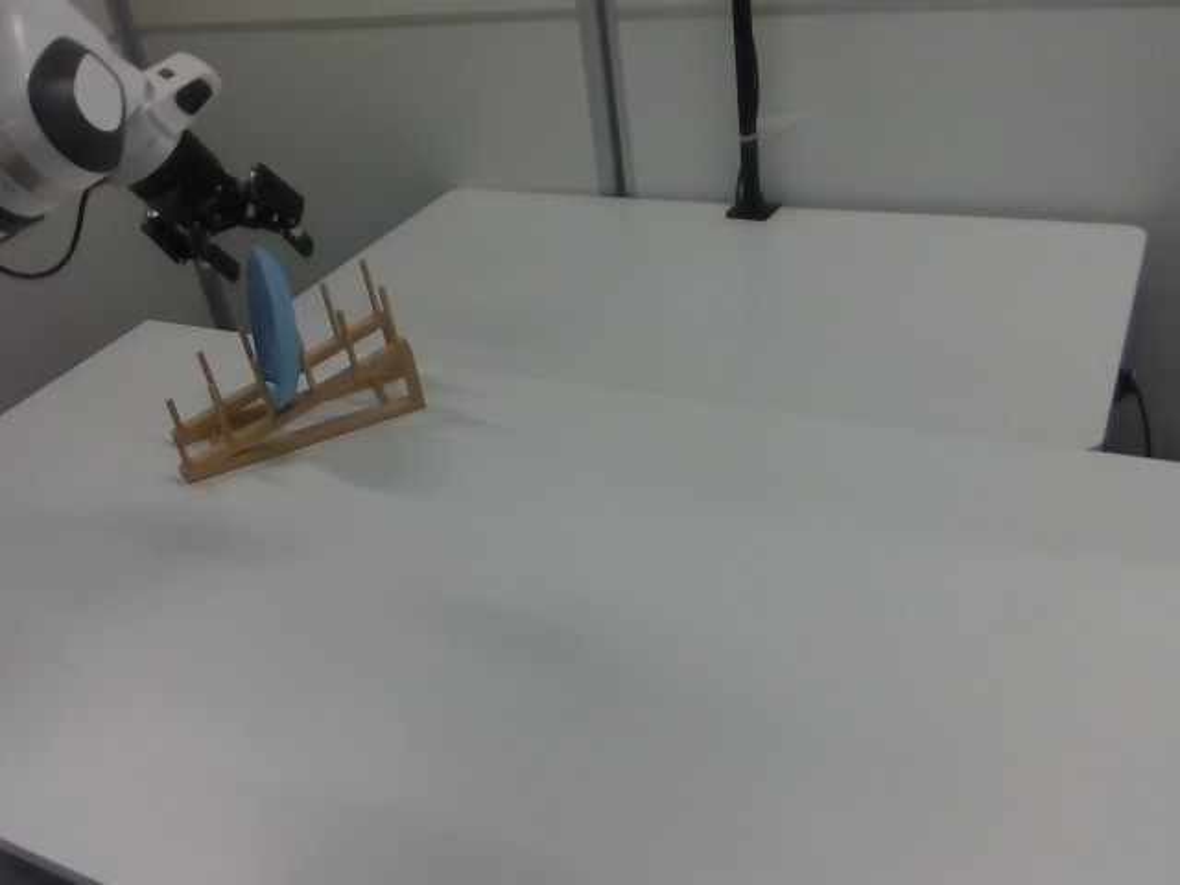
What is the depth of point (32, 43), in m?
0.84
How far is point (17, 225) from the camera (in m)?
0.88
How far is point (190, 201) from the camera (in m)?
1.01
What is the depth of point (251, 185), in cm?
102.0
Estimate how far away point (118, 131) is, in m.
0.86
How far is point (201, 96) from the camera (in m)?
0.97
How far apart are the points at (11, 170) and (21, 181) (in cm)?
1.0
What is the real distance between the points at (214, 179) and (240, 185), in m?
0.03
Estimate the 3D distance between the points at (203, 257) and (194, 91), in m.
0.19
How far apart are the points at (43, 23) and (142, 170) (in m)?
0.14
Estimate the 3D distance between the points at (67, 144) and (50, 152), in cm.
1.3
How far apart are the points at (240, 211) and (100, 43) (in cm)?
19.2
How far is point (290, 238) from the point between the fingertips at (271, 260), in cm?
5.6
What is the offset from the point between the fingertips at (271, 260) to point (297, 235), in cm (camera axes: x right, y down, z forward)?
3.7, -1.8, -4.4
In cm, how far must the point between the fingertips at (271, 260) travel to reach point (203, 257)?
6.5
